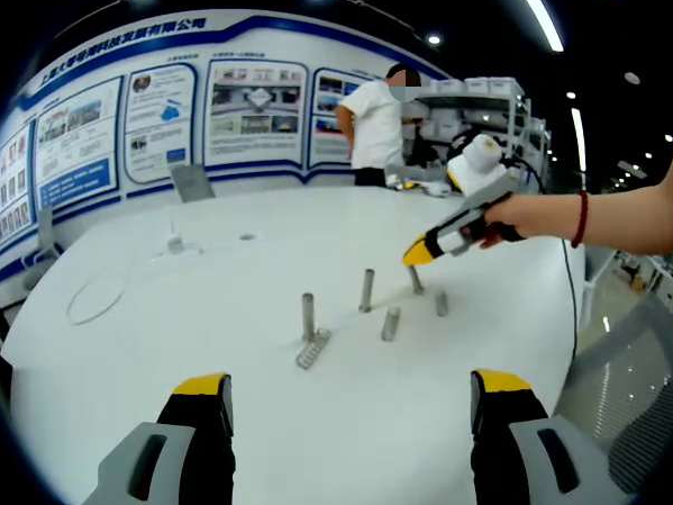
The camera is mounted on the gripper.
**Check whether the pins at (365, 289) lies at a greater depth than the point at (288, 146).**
No

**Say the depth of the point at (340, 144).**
2.38 m

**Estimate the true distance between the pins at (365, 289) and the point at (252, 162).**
2.10 m

